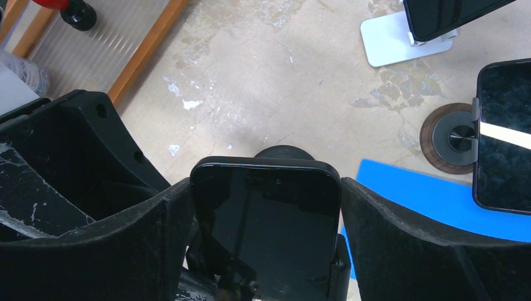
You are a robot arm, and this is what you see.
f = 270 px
Which way, left or right, should the white stand at pixel x=391, y=45 be dragged across the image to reach the black phone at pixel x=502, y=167?
Answer: right
Does the black phone need to move down or up in the image so that it reaches the white stand at pixel x=391, y=45?
Answer: up
